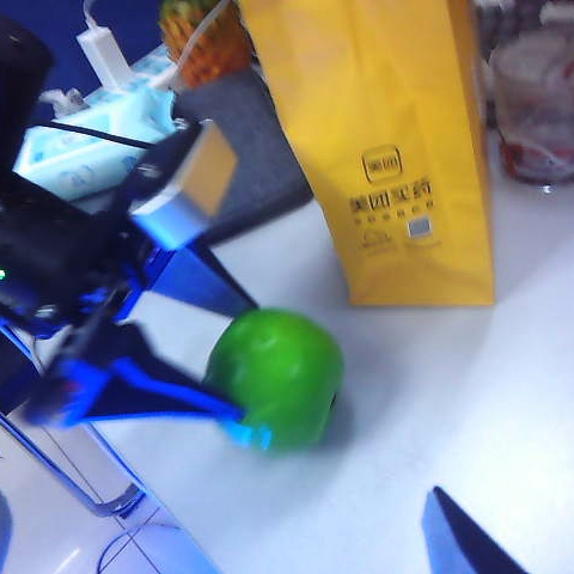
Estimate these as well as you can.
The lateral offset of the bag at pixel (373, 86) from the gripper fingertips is 5.5 centimetres to the right.
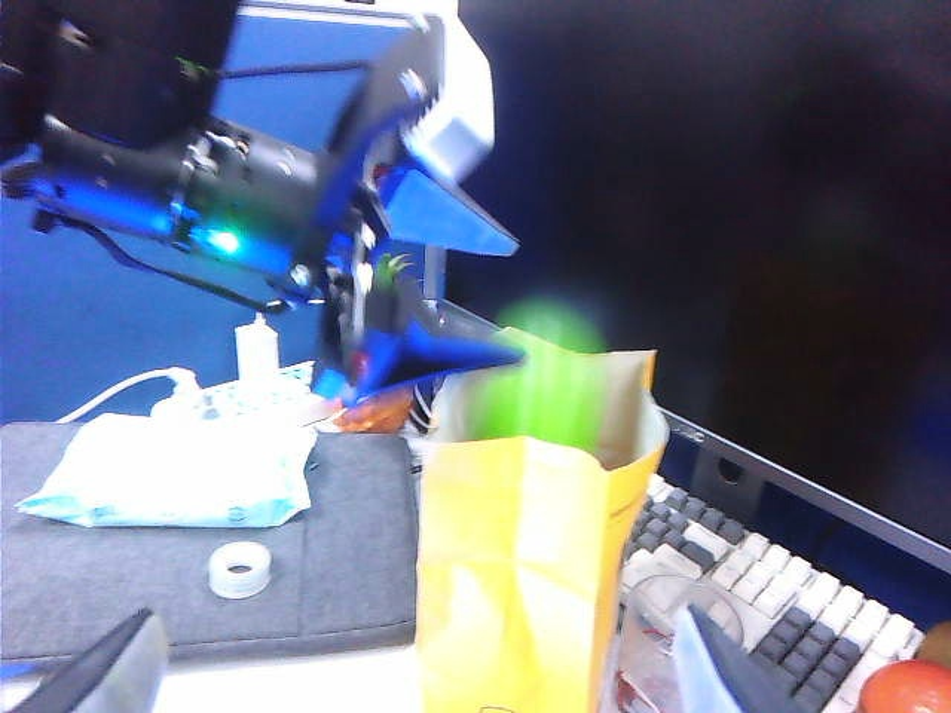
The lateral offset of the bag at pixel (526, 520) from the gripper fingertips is 2.5 centimetres to the right.
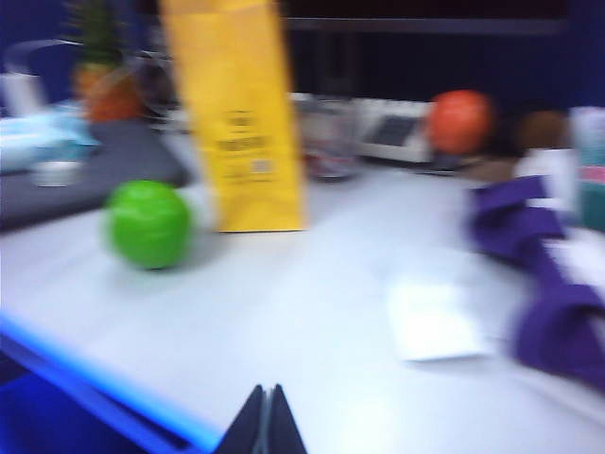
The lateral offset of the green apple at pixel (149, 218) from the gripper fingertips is 13.2 centimetres to the left.
